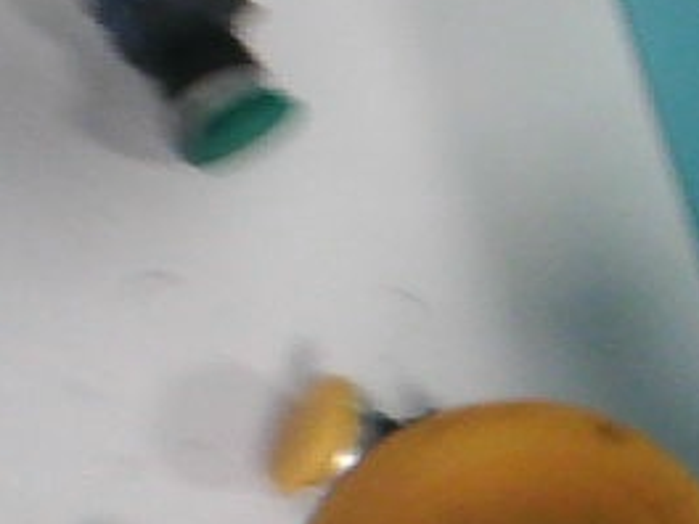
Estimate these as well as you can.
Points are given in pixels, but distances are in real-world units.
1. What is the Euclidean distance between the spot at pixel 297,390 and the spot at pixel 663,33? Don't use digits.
nineteen centimetres
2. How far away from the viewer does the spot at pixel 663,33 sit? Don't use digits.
forty-six centimetres
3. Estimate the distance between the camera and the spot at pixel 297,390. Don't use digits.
forty centimetres
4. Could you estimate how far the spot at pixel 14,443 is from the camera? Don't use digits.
thirty-seven centimetres
